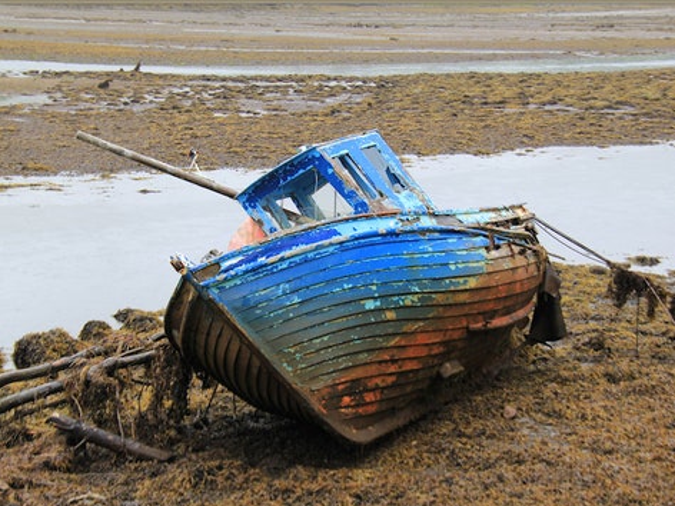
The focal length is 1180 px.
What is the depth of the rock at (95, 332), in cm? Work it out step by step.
Edges: (80, 330), (112, 331)
Physical size ≈ 33.6 cm
Size in the image = √((112 - 80)² + (331 - 330)²) = 32 px
Distance = focal length × physical size / size in the image = 1180 × 33.6 / 32 = 1239.0 cm
